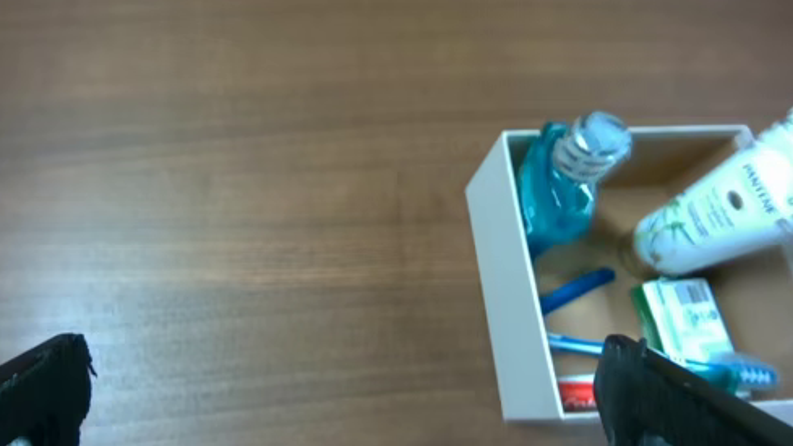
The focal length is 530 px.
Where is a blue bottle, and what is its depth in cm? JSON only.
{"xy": [578, 151], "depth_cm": 28.5}
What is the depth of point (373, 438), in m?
0.372
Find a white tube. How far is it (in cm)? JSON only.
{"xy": [784, 192], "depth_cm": 29.5}
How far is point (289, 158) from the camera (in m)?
0.462
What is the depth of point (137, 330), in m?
0.395
